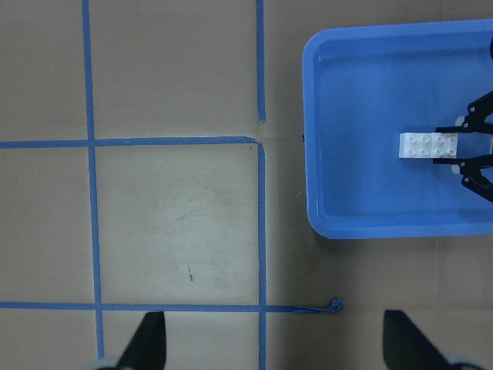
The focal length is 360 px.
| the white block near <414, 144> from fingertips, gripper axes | Right by 7.8 inches; up by 3.0 inches; forward by 12.2 inches. |
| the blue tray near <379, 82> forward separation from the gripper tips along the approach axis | 13.1 inches. |
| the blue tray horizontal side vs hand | Right. |
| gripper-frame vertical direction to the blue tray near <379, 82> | Up. |
